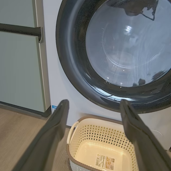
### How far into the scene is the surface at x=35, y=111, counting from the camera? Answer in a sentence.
Looking through the camera, the surface at x=35, y=111 is about 73.4 centimeters away.

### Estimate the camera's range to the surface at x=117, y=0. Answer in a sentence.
From the lens, the surface at x=117, y=0 is about 35.8 centimeters away.

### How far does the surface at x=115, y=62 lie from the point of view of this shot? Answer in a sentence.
The surface at x=115, y=62 is at a depth of 46.4 centimeters.

